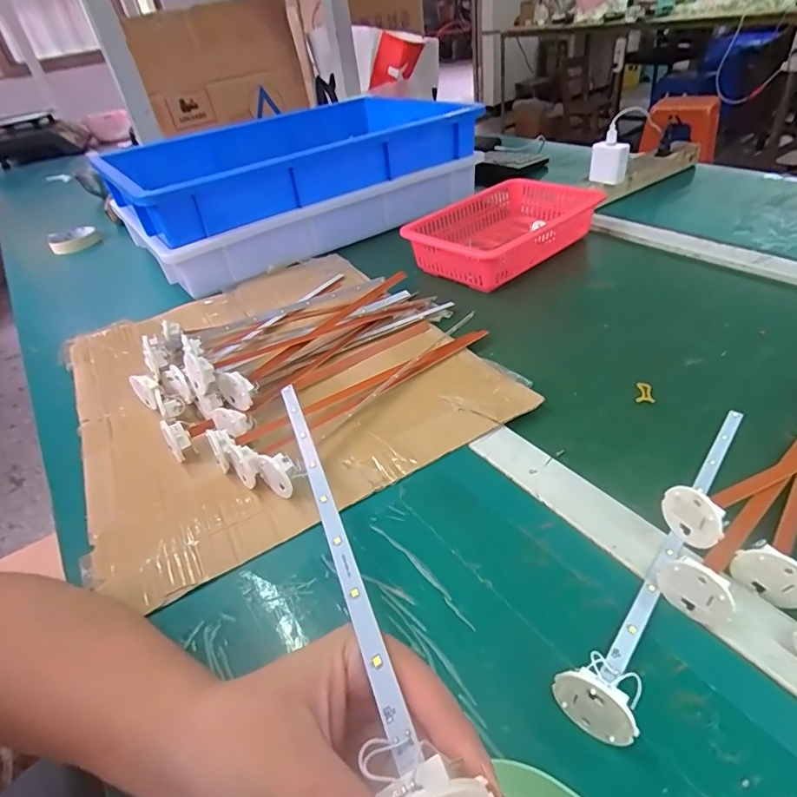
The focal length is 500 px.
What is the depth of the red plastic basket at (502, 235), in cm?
69.3
